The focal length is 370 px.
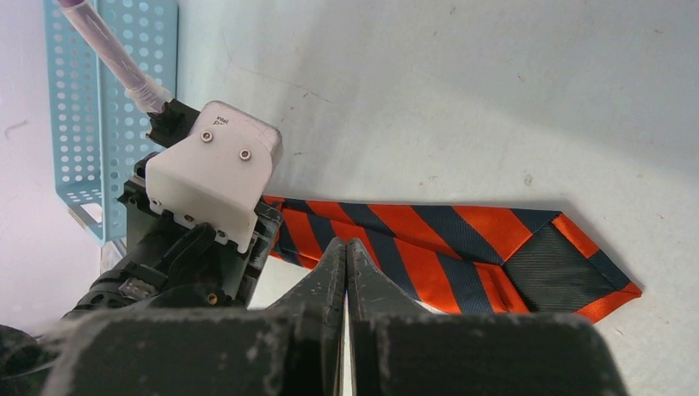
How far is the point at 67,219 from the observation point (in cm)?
63.7

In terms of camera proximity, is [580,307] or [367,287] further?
[580,307]

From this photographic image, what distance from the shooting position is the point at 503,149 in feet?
0.661

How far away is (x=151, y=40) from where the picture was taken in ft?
1.294

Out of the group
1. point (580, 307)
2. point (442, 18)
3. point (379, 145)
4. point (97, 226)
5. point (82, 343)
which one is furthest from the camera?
point (97, 226)

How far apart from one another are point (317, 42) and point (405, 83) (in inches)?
3.45

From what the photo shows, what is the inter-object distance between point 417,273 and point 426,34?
0.477 ft

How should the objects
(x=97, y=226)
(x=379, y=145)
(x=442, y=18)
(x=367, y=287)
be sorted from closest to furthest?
(x=367, y=287) < (x=442, y=18) < (x=379, y=145) < (x=97, y=226)

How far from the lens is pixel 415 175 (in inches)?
9.41

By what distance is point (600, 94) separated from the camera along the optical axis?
17.0cm

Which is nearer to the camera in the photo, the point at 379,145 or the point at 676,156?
the point at 676,156

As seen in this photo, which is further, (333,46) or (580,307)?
(333,46)

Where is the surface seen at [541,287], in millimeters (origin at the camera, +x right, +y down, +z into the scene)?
(99, 46, 190)

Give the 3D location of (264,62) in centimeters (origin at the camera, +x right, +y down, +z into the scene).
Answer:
(-7.4, -11.9, 32.4)

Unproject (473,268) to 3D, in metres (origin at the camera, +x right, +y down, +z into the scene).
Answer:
(0.070, 0.040, 0.210)

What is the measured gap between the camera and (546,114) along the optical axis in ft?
0.610

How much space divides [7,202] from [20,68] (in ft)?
0.687

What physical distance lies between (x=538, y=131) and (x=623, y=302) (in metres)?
0.090

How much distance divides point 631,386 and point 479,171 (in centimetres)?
12.6

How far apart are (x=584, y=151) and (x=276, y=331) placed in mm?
189

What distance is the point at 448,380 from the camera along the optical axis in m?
0.030

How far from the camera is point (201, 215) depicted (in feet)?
0.621

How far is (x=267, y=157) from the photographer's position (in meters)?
0.176
